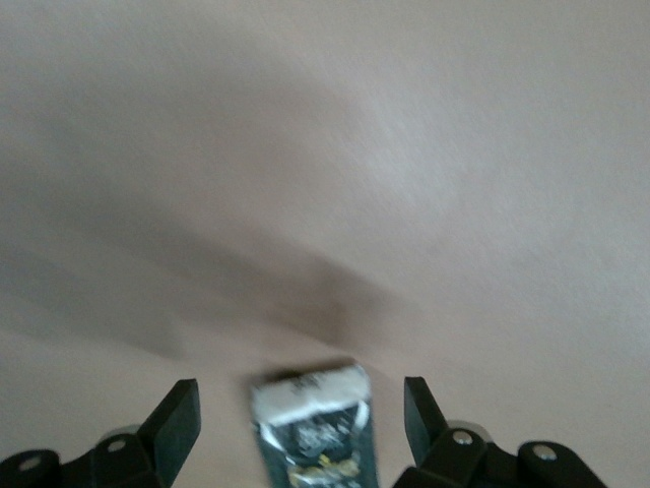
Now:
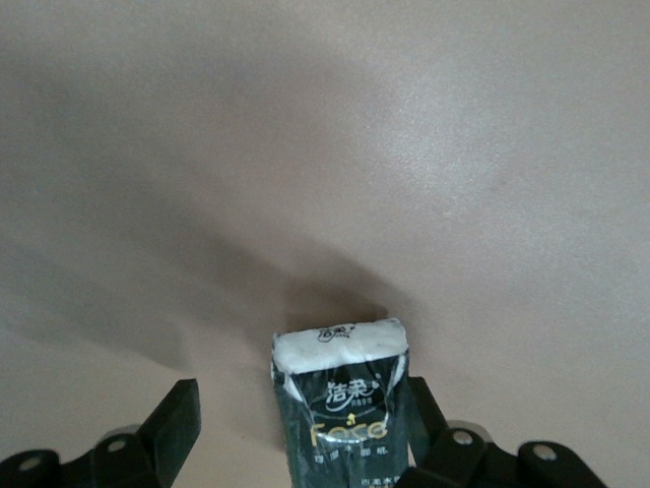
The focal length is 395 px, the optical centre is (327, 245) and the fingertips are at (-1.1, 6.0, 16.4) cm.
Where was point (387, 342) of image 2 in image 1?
[351, 390]
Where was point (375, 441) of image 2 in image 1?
[348, 479]
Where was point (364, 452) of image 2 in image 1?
out of view
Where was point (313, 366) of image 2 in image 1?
[287, 418]
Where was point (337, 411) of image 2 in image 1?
[311, 454]
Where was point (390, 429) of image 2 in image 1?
[361, 467]
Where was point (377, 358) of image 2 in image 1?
[342, 406]
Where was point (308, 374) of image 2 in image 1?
[283, 425]
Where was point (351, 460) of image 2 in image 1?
out of view
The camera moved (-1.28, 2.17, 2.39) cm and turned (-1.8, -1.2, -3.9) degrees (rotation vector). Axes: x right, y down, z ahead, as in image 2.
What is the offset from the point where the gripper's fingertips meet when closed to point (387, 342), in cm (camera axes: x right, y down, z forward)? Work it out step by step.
In image 1: (351, 390)
Lens distortion: small
Corrected for the turn = (351, 390) rotated by (1.8, 1.2, 3.9) degrees = (350, 378)
Disparity in x = 350 - 387 = -37 px
Pixels from centre = 350 - 327 = 23 px
Depth = (focal length * move right - pixels from centre * move ahead) / disparity = (395 * (-1.28) - 23 * 2.39) / (-37) = (-505.6 - 54.97) / (-37) = -560.57 / (-37) = 15.2 cm
Right of the camera = (x - centre x) * depth / focal length = (387 - 327) * 15.2 / 395 = 2.3 cm
Down from the camera = (y - centre y) * depth / focal length = (342 - 245) * 15.2 / 395 = 3.7 cm
From the fingertips = (right, down, depth) - fingertips = (2.3, 3.7, 15.2) - (-1.1, 6.0, 16.4) = (3.4, -2.3, -1.2) cm
Is that point where the fingertips would close? no
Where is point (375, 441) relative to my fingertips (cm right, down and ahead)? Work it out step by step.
In image 1: (348, 479)
Lens distortion: small
Corrected for the turn = (348, 479) rotated by (1.8, 1.2, 3.9) degrees = (341, 464)
Disparity in x = 341 - 375 = -34 px
Pixels from centre = 341 - 327 = 14 px
Depth = (focal length * move right - pixels from centre * move ahead) / disparity = (395 * (-1.28) - 14 * 2.39) / (-34) = (-505.6 - 33.46) / (-34) = -539.06 / (-34) = 15.9 cm
Right of the camera = (x - centre x) * depth / focal length = (375 - 327) * 15.9 / 395 = 1.9 cm
Down from the camera = (y - centre y) * depth / focal length = (441 - 245) * 15.9 / 395 = 7.9 cm
From the fingertips = (right, down, depth) - fingertips = (1.9, 7.9, 15.9) - (-1.1, 6.0, 16.4) = (3.0, 1.9, -0.5) cm
Is that point where the fingertips would close? no
